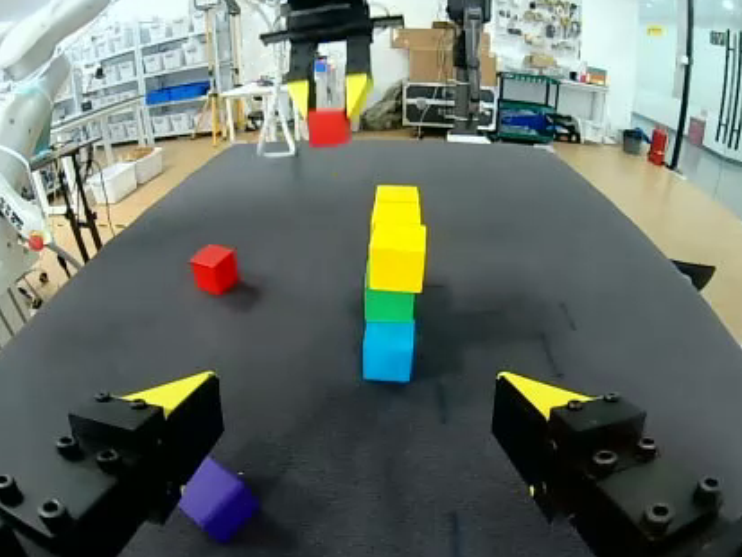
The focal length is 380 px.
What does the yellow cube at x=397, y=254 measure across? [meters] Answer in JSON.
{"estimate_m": 0.030}
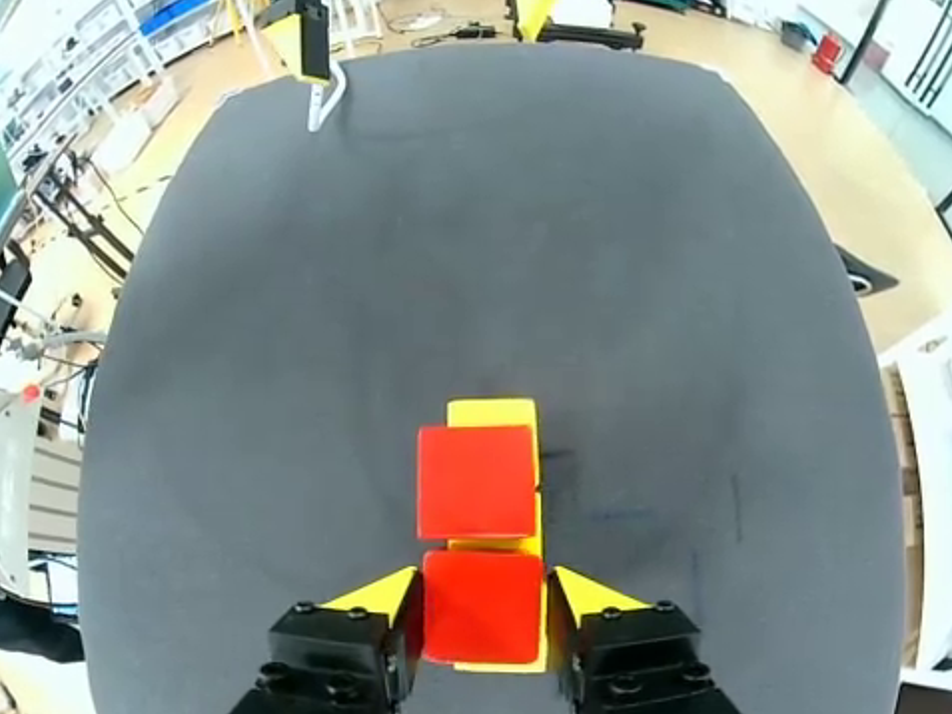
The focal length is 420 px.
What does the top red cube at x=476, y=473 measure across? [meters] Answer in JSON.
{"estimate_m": 0.030}
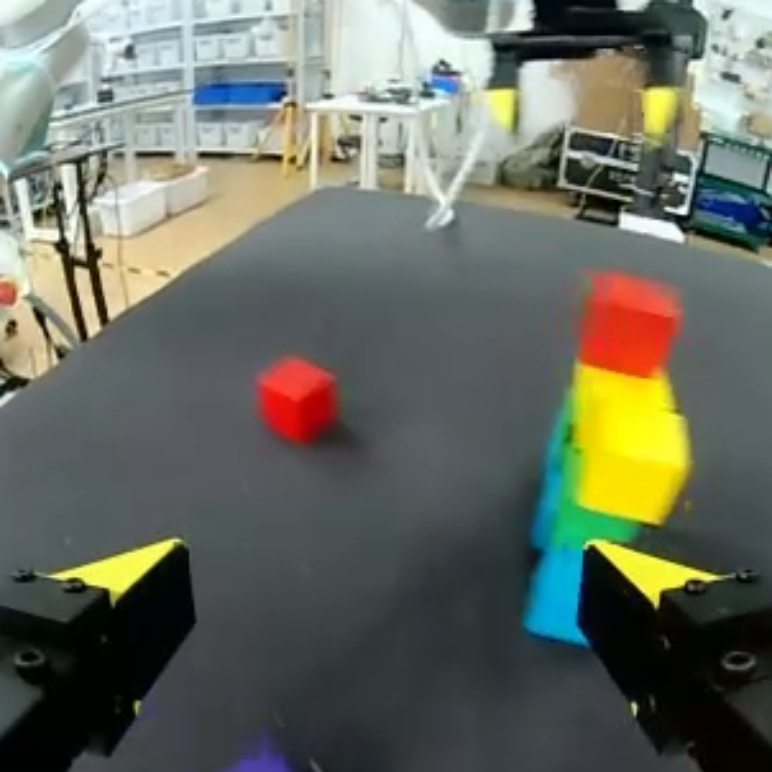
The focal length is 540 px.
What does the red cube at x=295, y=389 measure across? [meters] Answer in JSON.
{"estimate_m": 0.041}
